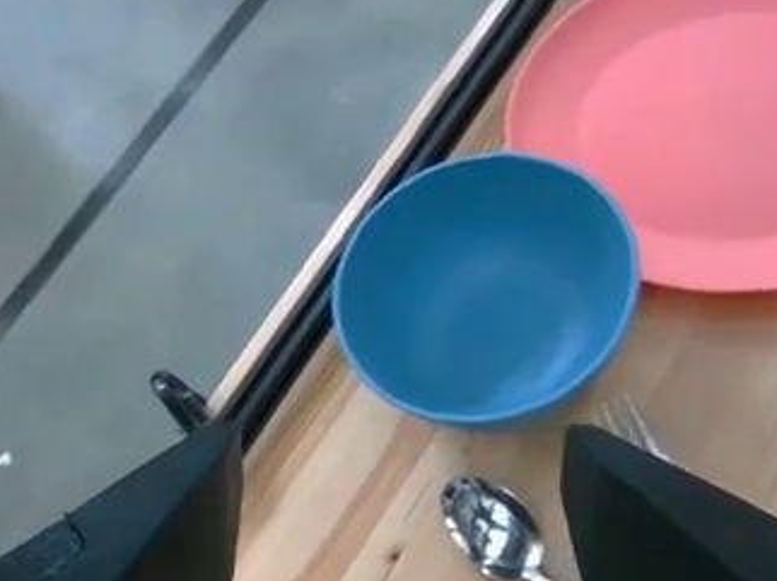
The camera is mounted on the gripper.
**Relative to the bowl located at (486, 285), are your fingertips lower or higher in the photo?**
In the photo, the fingertips appear lower than the bowl located at (486, 285).

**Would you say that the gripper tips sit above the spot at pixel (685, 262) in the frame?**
No.

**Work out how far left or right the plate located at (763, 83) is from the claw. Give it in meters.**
0.235 m to the right, approximately.

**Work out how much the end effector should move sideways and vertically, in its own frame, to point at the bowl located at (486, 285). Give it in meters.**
It's 0.069 m to the right and 0.071 m down.

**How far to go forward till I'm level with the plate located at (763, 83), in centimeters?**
About 38.1 cm along the axis.

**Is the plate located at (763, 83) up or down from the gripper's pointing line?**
Go up.

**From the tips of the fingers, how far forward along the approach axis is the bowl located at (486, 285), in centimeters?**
Roughly 32.6 cm ahead of the tips.

